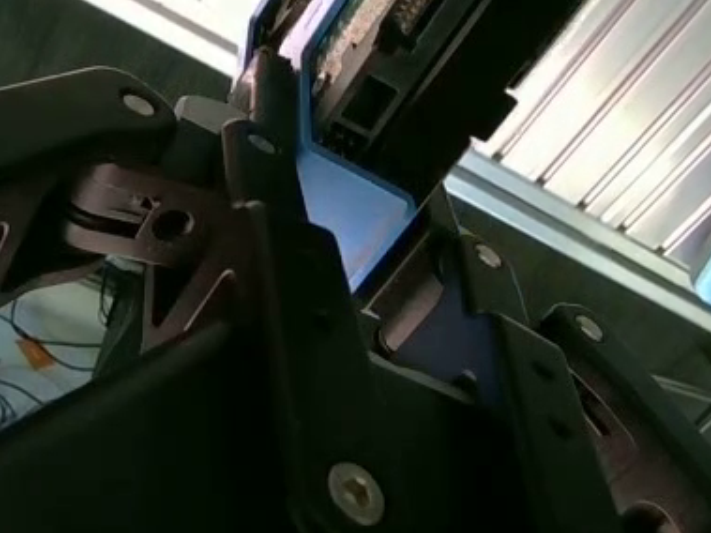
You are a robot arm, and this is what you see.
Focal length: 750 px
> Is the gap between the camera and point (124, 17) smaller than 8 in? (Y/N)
N
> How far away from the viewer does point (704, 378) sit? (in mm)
roughly 1795 mm
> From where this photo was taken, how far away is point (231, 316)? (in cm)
roughly 9.1 cm
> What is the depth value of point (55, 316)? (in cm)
roughly 147.5 cm
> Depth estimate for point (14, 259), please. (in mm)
roughly 97 mm
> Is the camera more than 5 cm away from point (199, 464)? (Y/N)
Y
